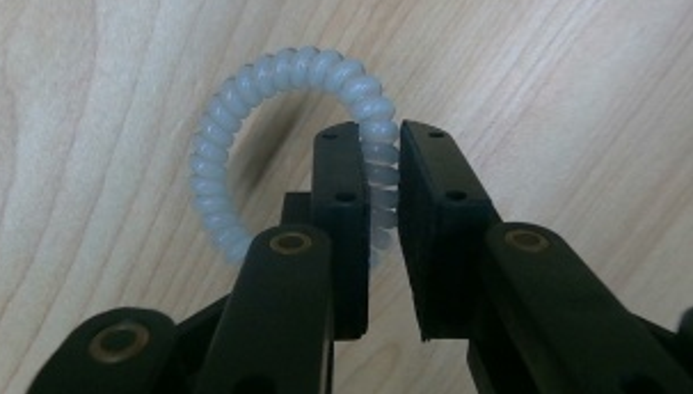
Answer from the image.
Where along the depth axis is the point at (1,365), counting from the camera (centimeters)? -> 14.4 centimetres
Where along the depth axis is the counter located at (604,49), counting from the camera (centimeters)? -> 13.0 centimetres
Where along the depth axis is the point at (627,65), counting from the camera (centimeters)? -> 13.1 centimetres
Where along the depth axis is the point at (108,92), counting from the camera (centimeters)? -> 13.1 centimetres
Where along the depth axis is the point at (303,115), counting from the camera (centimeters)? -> 13.3 centimetres
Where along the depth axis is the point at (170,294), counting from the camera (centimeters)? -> 14.1 centimetres
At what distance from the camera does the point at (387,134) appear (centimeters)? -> 10.1 centimetres
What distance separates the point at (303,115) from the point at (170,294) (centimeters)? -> 6.2 centimetres
